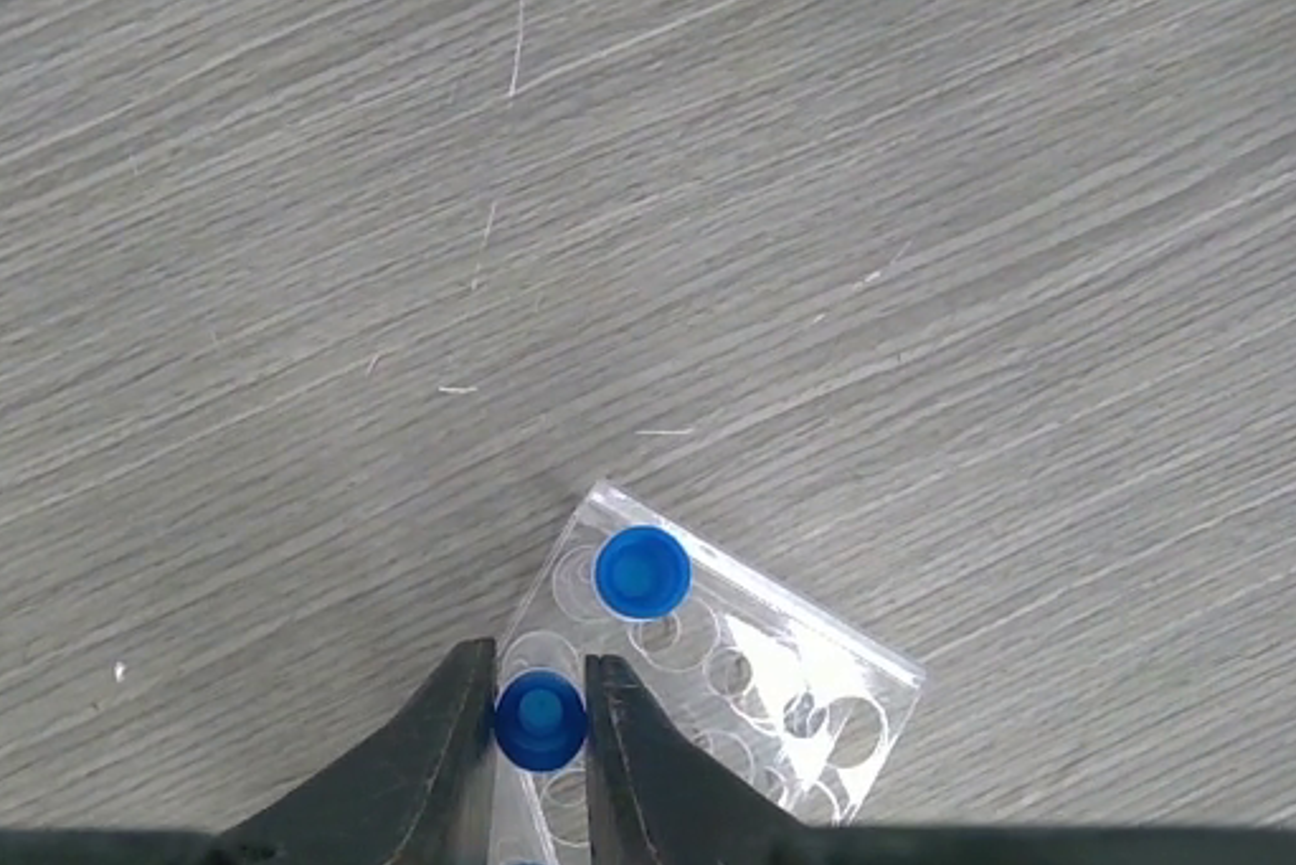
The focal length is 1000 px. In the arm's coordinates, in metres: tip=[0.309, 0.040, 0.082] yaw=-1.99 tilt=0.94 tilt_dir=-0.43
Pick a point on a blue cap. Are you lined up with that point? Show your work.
Blue cap: pixel (642, 566)
Spot straight below the gripper: (535, 684)
Offset right in the picture ≈ 0.014 m
Offset up in the picture ≈ 0.017 m
Picture right, in the arm's axes = (cos(yaw), sin(yaw)) = (cos(-1.99), sin(-1.99)) = (-0.407, -0.913)
Picture up, in the arm's axes = (-sin(yaw), cos(yaw)) = (0.913, -0.407)
Move = offset right × picture right + offset up × picture up = 0.014 × (-0.407, -0.913) + 0.017 × (0.913, -0.407) = (0.010, -0.020) m
New position = tip + move = (0.309, 0.040) + (0.010, -0.020) = (0.319, 0.020) m
Length of the move = √(0.010² + (-0.020)²) = 0.022 m
Lined up (within 0.02 m)? 0.022 ≥ 0.02, so no
